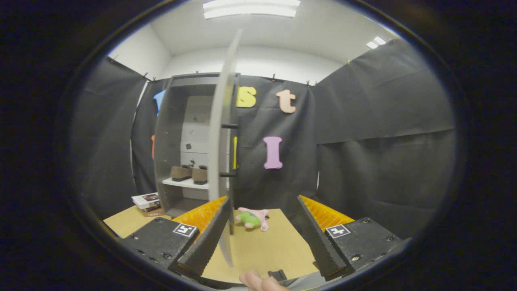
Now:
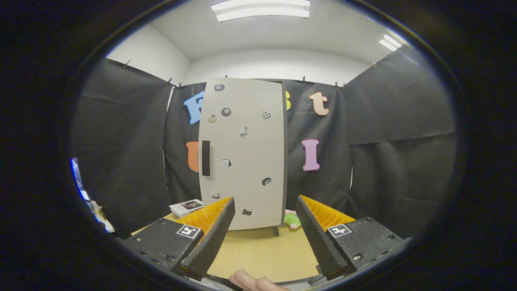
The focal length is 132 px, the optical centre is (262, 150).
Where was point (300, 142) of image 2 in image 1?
[262, 139]
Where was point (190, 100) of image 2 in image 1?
[160, 94]
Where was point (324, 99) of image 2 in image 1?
[292, 97]
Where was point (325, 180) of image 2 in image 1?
[290, 179]
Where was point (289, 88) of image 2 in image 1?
[257, 84]
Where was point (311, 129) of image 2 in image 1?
[275, 127]
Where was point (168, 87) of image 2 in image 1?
[143, 80]
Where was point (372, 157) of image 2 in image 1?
[339, 156]
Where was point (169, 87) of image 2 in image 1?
[144, 81]
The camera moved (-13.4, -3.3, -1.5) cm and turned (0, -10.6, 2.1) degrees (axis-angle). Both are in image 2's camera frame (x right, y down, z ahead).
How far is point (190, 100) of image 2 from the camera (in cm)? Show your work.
In image 1: (160, 94)
Lens distortion: too large to triangulate
Estimated depth ≈ 111.4 cm
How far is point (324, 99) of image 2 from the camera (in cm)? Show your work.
In image 1: (292, 97)
Lens distortion: too large to triangulate
Estimated depth ≈ 114.4 cm
